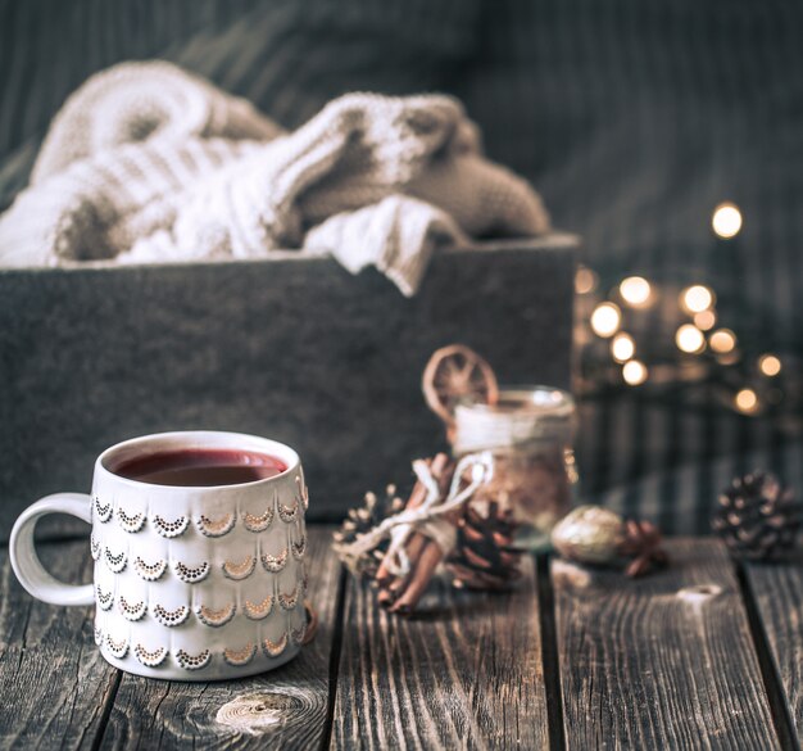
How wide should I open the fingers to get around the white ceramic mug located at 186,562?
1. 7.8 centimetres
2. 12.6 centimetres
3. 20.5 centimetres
2. 12.6 centimetres
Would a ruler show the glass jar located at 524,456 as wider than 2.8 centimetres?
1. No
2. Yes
2. Yes
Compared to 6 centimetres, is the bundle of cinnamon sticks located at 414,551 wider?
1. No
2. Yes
1. No
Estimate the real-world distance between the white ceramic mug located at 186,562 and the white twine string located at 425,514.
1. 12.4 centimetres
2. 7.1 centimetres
1. 12.4 centimetres
